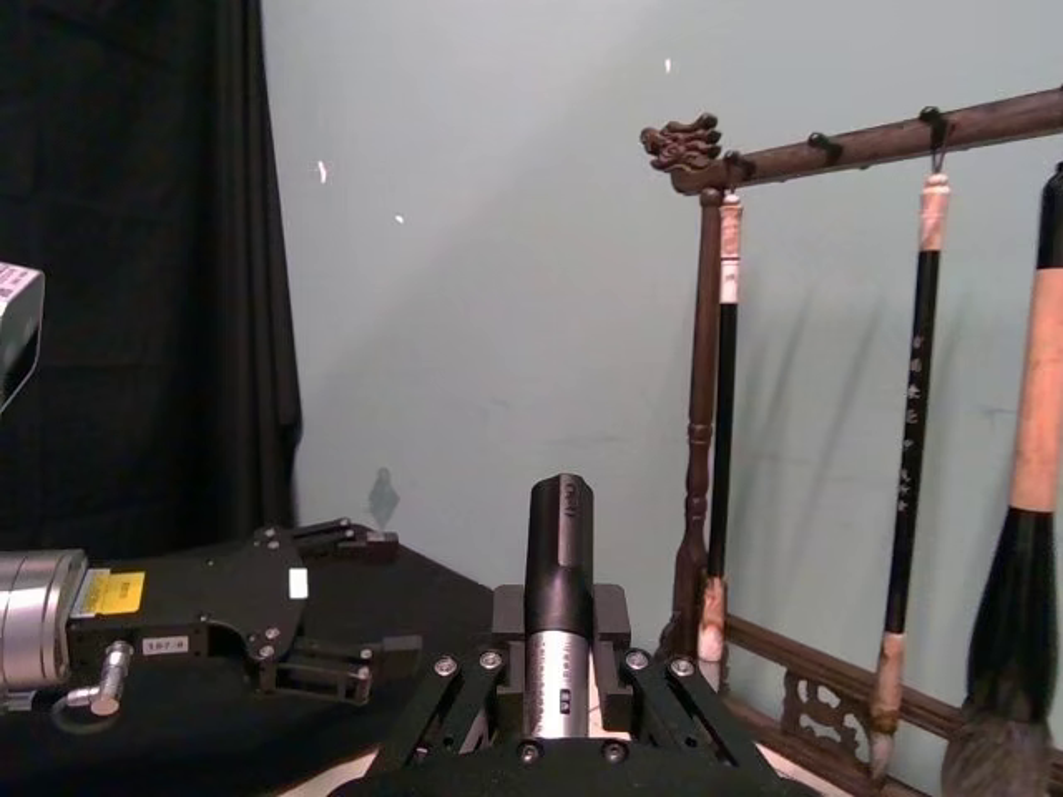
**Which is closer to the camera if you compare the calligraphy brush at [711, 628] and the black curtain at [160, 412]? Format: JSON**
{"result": "calligraphy brush"}

